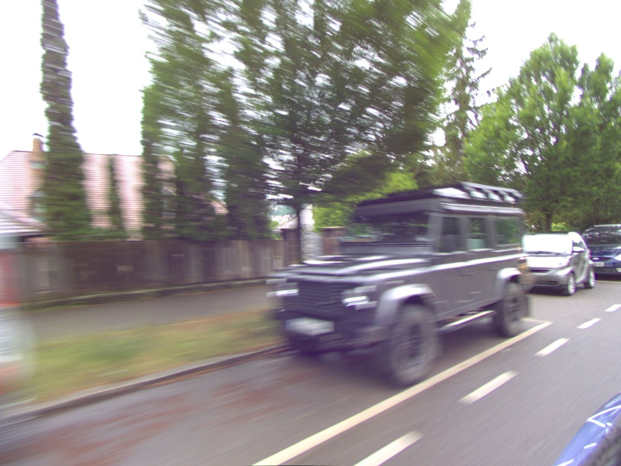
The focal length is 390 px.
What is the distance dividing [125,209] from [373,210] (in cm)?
587

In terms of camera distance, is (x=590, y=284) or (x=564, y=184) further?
(x=564, y=184)

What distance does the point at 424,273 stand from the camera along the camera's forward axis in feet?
14.3

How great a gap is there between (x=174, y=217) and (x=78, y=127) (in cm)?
271

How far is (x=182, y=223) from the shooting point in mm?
9086

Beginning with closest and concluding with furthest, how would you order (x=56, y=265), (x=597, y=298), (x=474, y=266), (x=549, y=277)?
(x=474, y=266)
(x=56, y=265)
(x=597, y=298)
(x=549, y=277)

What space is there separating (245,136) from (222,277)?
5651 millimetres

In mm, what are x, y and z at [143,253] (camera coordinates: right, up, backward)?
(-3705, -437, -8360)

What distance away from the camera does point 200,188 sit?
6374mm

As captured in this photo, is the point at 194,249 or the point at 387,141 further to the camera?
the point at 194,249

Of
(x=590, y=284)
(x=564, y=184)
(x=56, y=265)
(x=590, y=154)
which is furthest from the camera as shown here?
(x=564, y=184)

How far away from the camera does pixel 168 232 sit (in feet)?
30.2

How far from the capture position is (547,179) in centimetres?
1517

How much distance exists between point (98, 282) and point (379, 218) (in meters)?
5.76

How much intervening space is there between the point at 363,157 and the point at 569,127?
11.1 m

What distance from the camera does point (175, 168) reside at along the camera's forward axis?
630 centimetres

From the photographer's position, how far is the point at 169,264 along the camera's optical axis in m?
9.61

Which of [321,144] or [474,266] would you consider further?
[321,144]

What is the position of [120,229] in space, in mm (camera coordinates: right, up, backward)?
(-4302, 81, -8481)

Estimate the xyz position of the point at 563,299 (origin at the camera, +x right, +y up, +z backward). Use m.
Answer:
(5.70, -1.44, -9.04)

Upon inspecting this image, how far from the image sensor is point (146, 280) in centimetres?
837

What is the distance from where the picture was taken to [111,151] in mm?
8428

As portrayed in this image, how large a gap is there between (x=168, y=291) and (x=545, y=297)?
8.78m
